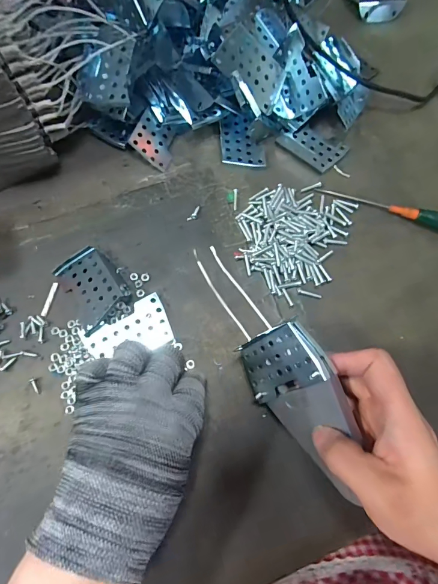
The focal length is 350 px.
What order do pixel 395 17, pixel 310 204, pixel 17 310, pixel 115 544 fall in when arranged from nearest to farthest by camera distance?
pixel 115 544, pixel 17 310, pixel 310 204, pixel 395 17

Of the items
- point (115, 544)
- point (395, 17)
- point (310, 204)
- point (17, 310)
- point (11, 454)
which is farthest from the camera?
point (395, 17)

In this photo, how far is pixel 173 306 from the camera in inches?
12.34

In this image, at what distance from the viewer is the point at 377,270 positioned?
33.3 centimetres

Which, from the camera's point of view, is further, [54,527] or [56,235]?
[56,235]

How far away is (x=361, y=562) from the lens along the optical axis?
0.30 meters

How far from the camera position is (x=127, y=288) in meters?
0.31

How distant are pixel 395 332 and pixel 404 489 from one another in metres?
0.15

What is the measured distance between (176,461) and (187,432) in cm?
1.6

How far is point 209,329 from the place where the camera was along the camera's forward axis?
12.12 inches

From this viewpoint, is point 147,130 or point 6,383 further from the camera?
point 147,130

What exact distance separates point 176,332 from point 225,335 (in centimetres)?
4.2

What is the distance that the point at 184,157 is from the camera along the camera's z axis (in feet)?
1.19

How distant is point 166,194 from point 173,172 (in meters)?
0.03

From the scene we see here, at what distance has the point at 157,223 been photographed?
336 millimetres

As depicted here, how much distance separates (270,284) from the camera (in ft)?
1.06

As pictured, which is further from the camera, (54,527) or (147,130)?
(147,130)

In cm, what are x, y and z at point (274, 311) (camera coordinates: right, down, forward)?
(5.0, 1.8, 31.6)

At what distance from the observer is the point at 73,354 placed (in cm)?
29.5

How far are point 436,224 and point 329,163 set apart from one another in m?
0.12

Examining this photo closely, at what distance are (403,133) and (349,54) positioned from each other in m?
0.10

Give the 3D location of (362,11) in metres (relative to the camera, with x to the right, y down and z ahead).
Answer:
(0.172, -0.336, 0.419)

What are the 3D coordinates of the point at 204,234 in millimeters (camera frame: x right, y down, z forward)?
(-14, -55, 334)
